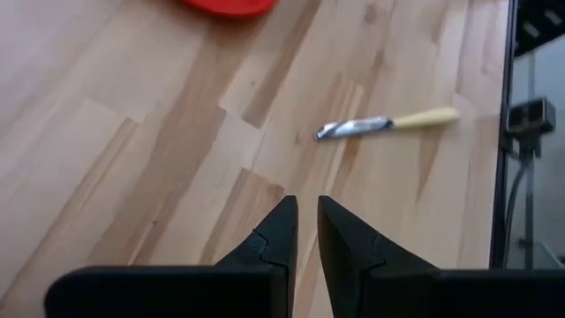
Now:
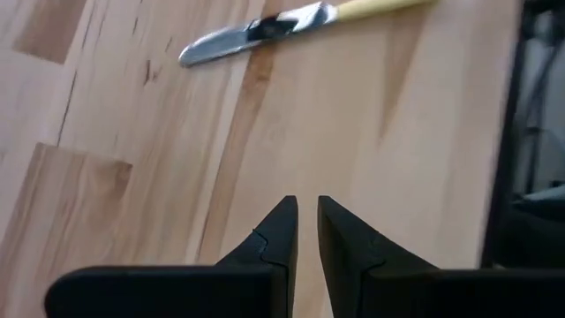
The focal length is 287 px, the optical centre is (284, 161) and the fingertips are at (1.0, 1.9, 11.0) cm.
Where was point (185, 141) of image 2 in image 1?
[311, 180]
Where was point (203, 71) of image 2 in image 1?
[324, 144]
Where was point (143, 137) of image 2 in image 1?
[291, 174]
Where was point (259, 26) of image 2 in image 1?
[352, 124]
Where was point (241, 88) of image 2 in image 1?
[342, 156]
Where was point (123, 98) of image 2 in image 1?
[284, 151]
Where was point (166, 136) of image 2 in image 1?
[302, 175]
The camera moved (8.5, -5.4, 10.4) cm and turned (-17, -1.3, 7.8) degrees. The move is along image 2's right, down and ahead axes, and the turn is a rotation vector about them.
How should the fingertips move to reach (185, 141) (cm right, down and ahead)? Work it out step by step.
Match in image 1: (311, 180)
Lens distortion: small
With the camera's turn undone = (311, 180) rotated by (17, 1.3, -7.8) degrees = (315, 89)
Disparity in x = 315 − 185 = 130 px
Pixels from centre = 315 − 284 = 31 px
Depth = (focal length × move right − pixels from centre × move ahead) ÷ disparity = (287 × 8.5 − 31 × 10.4) ÷ 130 = (2439.5 − 322.4) ÷ 130 = 2117.1 ÷ 130 = 16.3 cm
Right of the camera = (x − centre x) × depth ÷ focal length = (185 − 284) × 16.3 ÷ 287 = -5.6 cm
Down from the camera = (y − centre y) × depth ÷ focal length = (141 − 161) × 16.3 ÷ 287 = -1.1 cm
From the fingertips = (right, down, depth) − fingertips = (-5.6, -1.1, 16.3) − (1.0, 1.9, 11.0) = (-6.6, -3.0, 5.3) cm
If I closed now, would that point be between the fingertips? no
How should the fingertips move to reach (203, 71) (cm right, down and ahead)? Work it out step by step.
Match in image 1: (324, 144)
Lens distortion: small
With the camera's turn undone = (324, 144) rotated by (17, 1.3, -7.8) degrees = (325, 48)
Disparity in x = 325 − 203 = 122 px
Pixels from centre = 325 − 284 = 41 px
Depth = (focal length × move right − pixels from centre × move ahead) ÷ disparity = (287 × 8.5 − 41 × 10.4) ÷ 122 = (2439.5 − 426.4) ÷ 122 = 2013.1 ÷ 122 = 16.5 cm
Right of the camera = (x − centre x) × depth ÷ focal length = (203 − 284) × 16.5 ÷ 287 = -4.7 cm
Down from the camera = (y − centre y) × depth ÷ focal length = (71 − 161) × 16.5 ÷ 287 = -5.2 cm
From the fingertips = (right, down, depth) − fingertips = (-4.7, -5.2, 16.5) − (1.0, 1.9, 11.0) = (-5.7, -7.1, 5.5) cm
If I closed now, would that point be between the fingertips? no
